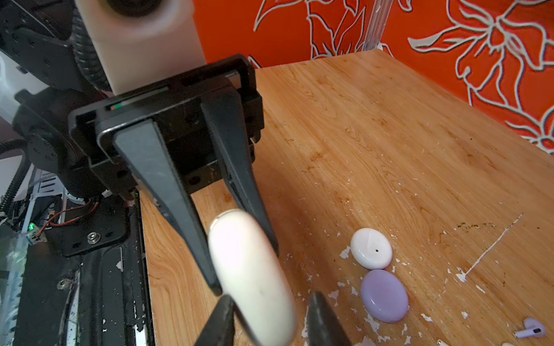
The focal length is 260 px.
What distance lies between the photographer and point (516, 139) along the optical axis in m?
0.53

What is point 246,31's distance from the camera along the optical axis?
2.105 ft

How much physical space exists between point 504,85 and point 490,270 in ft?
1.42

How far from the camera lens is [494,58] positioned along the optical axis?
1.854 ft

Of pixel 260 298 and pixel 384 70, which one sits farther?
pixel 384 70

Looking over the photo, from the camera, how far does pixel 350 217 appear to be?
14.80 inches

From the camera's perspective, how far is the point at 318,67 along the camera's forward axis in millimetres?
685

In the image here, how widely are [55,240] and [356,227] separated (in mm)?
380

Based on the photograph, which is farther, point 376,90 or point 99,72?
point 376,90

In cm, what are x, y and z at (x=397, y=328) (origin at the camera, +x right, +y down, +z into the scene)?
(12.7, 15.3, 28.7)

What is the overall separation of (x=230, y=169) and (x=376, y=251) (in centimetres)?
25.9

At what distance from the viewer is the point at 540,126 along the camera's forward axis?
1.739ft

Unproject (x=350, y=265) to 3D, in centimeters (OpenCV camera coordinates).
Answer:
(9.0, 10.5, 32.9)

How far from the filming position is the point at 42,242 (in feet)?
1.03

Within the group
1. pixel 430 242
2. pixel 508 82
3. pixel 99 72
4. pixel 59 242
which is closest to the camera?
pixel 99 72

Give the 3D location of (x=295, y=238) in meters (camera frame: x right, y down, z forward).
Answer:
(0.024, 0.079, 0.348)

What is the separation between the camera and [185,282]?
300 mm

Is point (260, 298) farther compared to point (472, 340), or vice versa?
point (472, 340)

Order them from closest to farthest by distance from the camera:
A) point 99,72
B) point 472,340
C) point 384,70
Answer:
point 99,72 → point 472,340 → point 384,70

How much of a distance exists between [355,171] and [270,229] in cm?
35.1

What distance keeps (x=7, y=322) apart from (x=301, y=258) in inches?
12.06

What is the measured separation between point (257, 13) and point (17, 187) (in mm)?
564

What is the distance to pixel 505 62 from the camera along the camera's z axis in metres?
0.55
